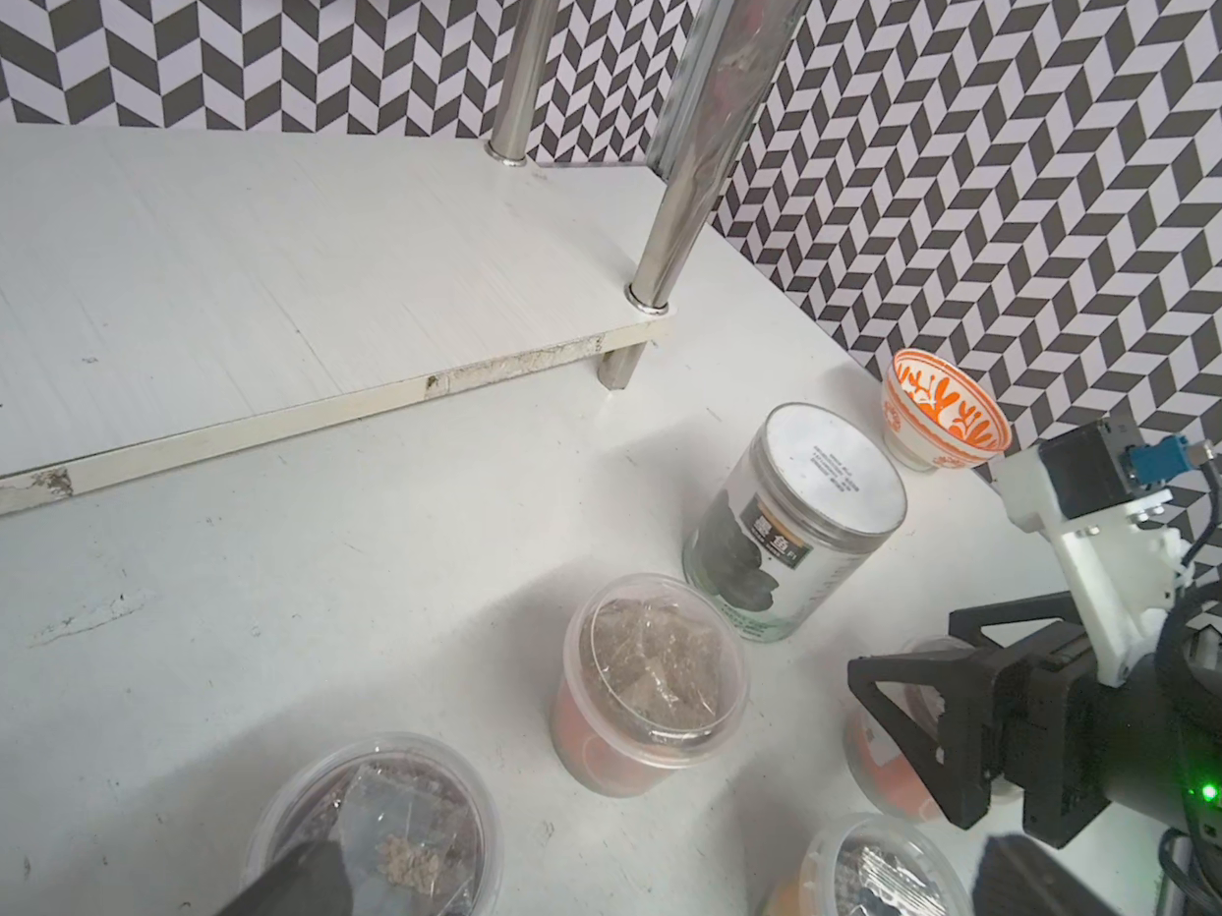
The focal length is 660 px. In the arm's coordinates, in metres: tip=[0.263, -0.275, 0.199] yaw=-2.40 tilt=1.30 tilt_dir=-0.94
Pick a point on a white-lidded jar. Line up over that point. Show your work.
White-lidded jar: pixel (806, 508)
Where the gripper would land: below the picture
Gap right in the picture ≈ 0.122 m
Gap up in the picture ≈ 0.182 m
Picture right, in the arm's axes = (cos(yaw), sin(yaw)) = (cos(-2.40), sin(-2.40)) = (-0.737, -0.675)
Picture up, in the arm's axes = (-sin(yaw), cos(yaw)) = (0.675, -0.737)
Move = gap right * picture right + gap up * picture up = 0.122 * (-0.737, -0.675) + 0.182 * (0.675, -0.737) = (0.033, -0.216) m
Target = tip + move = (0.263, -0.275) + (0.033, -0.216) = (0.296, -0.491) m
Distance to move = sqrt(0.033^2 + (-0.216)^2) = 0.219 m
Lined up already (within 0.02 m)? 0.219 >= 0.02, so no
